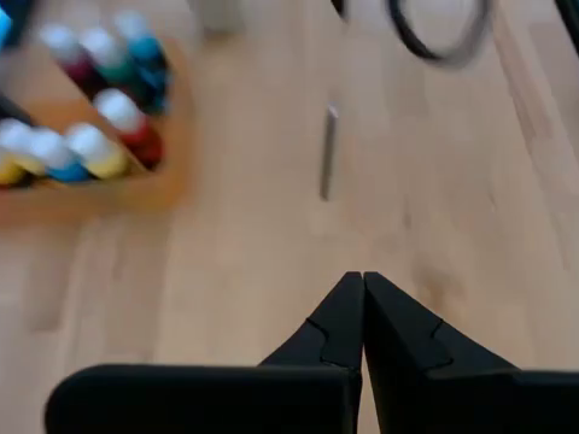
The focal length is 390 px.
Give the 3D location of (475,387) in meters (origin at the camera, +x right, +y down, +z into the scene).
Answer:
(0.020, 0.019, 0.040)

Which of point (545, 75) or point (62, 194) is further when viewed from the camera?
point (545, 75)

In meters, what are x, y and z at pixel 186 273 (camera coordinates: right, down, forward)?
(-0.099, 0.054, 0.386)

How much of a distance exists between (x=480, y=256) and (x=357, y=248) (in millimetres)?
116

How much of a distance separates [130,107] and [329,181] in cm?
19.8

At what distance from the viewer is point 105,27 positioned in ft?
1.827

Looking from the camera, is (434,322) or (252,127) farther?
(252,127)

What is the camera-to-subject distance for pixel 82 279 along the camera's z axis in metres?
0.399

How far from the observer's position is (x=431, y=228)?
37.1 centimetres

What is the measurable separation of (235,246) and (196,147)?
13.3 cm

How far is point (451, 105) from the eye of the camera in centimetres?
42.9

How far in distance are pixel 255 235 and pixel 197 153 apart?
12.4 cm

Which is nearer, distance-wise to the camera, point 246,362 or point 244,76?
point 246,362

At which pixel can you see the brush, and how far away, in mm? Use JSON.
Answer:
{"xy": [327, 151], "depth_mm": 424}

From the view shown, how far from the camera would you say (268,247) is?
1.265 ft

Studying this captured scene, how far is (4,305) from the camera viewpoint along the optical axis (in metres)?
0.397

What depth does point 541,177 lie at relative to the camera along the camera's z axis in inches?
14.85

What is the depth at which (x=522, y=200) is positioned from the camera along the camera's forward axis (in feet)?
1.213
